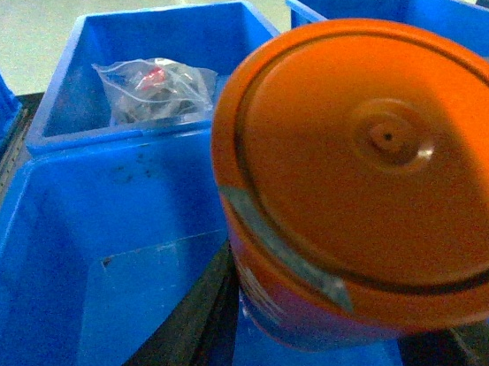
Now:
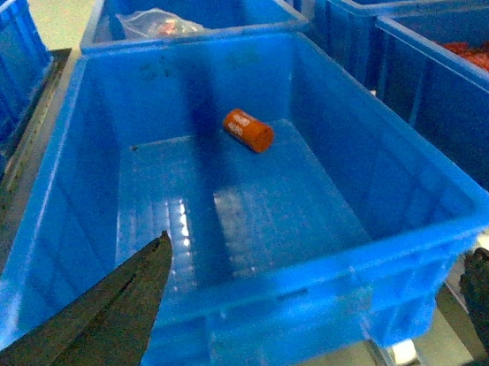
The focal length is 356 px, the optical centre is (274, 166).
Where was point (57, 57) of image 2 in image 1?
[27, 102]
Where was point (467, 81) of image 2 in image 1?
out of view
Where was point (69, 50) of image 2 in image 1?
[40, 96]
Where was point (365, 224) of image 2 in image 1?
out of view
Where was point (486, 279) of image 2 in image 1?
on the gripper
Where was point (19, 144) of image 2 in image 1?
out of view
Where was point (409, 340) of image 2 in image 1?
out of view
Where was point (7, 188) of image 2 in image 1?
out of view
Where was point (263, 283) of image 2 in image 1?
out of view
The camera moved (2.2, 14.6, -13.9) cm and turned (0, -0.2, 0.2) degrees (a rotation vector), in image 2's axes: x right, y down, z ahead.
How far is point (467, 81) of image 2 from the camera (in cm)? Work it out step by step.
Match in image 1: out of view, so can't triangulate
Depth ≈ 44.3 cm
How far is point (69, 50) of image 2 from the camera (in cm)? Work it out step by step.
Match in image 1: (40, 96)
Lens distortion: small
Corrected for the turn = (40, 96) rotated by (0, 0.2, -0.2) degrees = (42, 97)
Disparity in y = 97 - 50 = 47 px
Pixels from centre = 97 - 166 = -69 px
Depth = (focal length · move down - pixels from centre · move ahead) / disparity = (356 · 14.6 - (-69) · (-13.9)) / 47 = (5197.6 - 959.1) / 47 = 4238.5 / 47 = 90.2 cm
